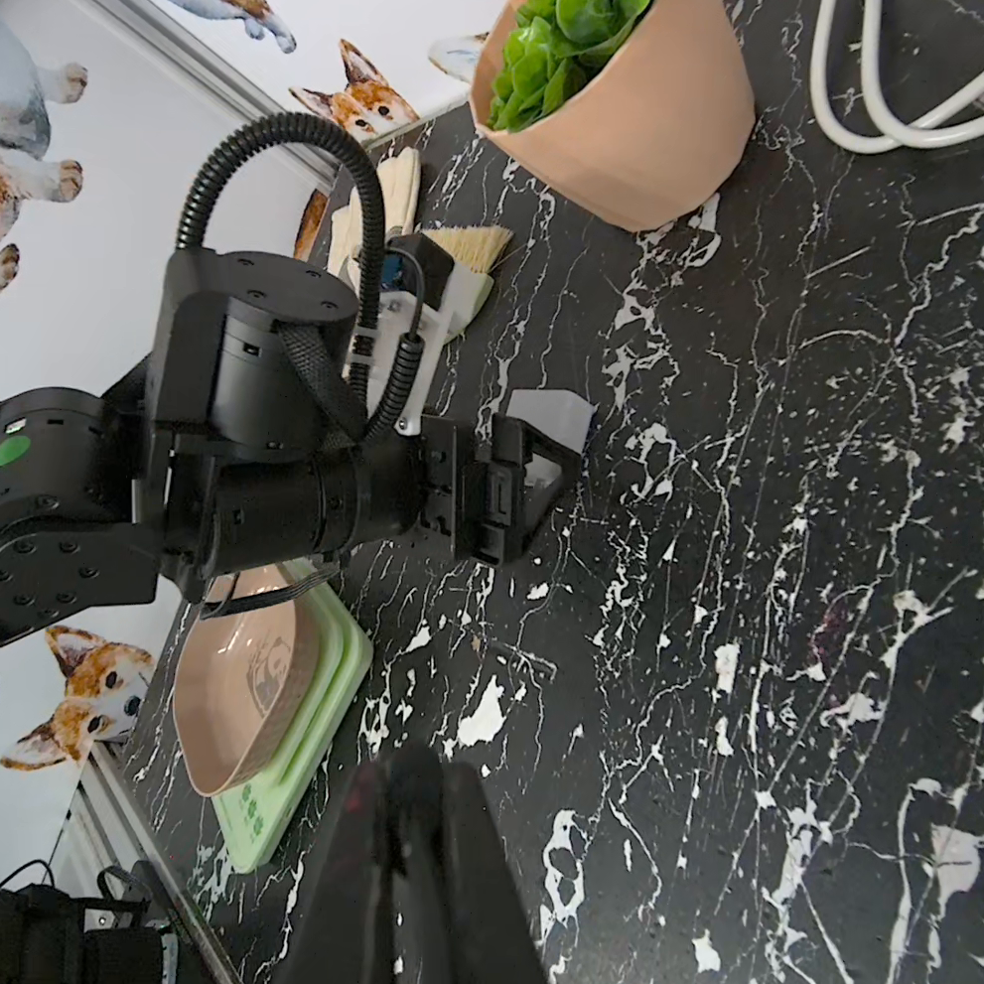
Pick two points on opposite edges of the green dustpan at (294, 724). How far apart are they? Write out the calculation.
Actual size: about 19.1 cm
Edges: (232, 864), (345, 610)
Size in pixels = sqrt((345 - 232)^2 + (864 - 610)^2) = 278 px
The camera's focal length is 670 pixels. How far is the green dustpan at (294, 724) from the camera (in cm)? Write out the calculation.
Distance = focal length * actual size / size in pixels = 670 * 19.1 / 278 = 46.0 cm
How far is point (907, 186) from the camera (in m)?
0.316
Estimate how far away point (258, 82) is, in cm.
80.9
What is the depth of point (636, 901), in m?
0.291
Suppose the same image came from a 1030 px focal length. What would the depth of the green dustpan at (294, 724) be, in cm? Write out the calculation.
Distance = focal length * actual size / size in pixels = 1030 * 19.1 / 278 = 70.8 cm
